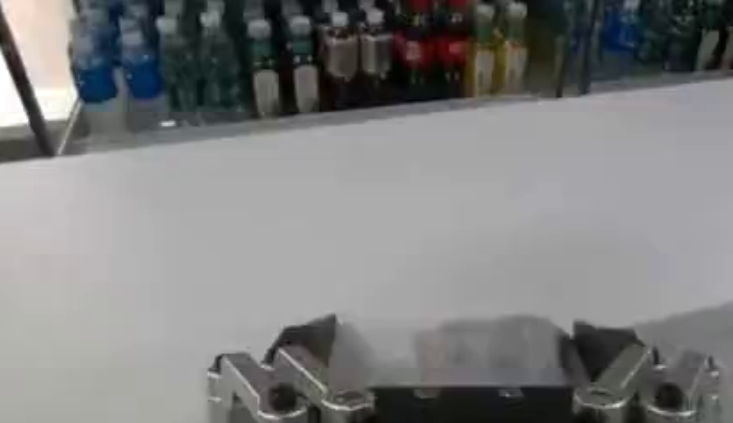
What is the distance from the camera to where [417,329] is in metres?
0.23

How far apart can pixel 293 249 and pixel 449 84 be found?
3.262 feet

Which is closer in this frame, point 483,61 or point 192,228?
point 192,228

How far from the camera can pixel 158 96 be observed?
43.14 inches

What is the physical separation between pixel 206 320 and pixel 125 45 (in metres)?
0.93

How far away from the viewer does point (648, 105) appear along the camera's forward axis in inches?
14.40

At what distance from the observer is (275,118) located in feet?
3.78

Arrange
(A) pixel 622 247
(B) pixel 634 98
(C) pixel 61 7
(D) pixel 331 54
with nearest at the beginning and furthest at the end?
(A) pixel 622 247 < (B) pixel 634 98 < (D) pixel 331 54 < (C) pixel 61 7

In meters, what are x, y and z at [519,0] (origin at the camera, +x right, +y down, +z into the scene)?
(0.326, -0.449, 1.208)

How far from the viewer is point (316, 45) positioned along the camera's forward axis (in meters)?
1.13

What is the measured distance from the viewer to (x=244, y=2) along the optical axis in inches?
45.72

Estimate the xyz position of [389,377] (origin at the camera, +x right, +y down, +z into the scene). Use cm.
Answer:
(0.9, 5.9, 21.2)

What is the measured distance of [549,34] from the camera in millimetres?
1145

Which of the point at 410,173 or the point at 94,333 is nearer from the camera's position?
the point at 94,333

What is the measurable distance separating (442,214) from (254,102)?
92.0 cm

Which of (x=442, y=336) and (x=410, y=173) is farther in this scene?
(x=410, y=173)

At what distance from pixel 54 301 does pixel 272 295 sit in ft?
0.28

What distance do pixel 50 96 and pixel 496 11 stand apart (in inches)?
43.78

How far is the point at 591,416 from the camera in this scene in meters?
0.13

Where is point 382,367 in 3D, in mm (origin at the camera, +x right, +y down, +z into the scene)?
(6, 56, 216)

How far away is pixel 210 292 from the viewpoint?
0.816 ft

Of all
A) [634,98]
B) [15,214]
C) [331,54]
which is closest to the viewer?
[15,214]

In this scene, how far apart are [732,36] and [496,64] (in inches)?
22.76
